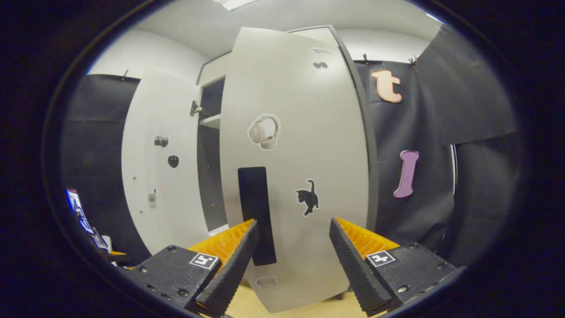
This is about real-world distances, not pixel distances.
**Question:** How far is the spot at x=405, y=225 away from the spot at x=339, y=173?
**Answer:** about 93.4 cm

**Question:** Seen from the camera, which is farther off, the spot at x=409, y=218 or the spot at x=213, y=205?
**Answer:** the spot at x=409, y=218

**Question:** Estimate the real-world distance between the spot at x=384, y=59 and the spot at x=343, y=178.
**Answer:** about 117.5 cm

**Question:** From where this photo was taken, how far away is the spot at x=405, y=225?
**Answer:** about 67.0 cm

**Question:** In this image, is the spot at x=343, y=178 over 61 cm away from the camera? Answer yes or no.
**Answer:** no

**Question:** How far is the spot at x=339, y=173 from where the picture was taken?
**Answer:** about 26.2 cm

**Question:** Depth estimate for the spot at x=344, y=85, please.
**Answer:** about 27.6 cm

